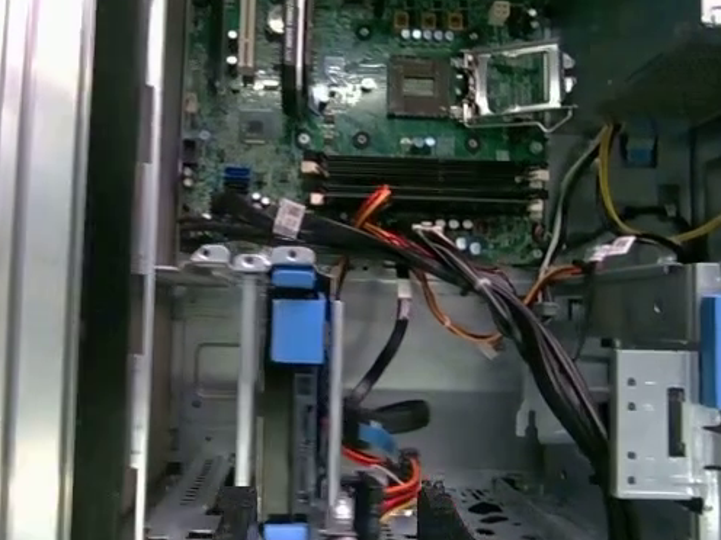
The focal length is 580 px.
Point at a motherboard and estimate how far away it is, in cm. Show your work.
Position in the image: (365, 60)
Edges: (186, 80), (549, 100)
Size in the image = √((549 - 186)² + (100 - 80)²) = 364 px
Physical size ≈ 24.0 cm
Distance = focal length × physical size / size in the image = 580 × 24.0 / 364 = 38.2 cm
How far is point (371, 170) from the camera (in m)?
0.379
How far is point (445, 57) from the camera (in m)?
0.390
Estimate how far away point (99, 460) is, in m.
0.218
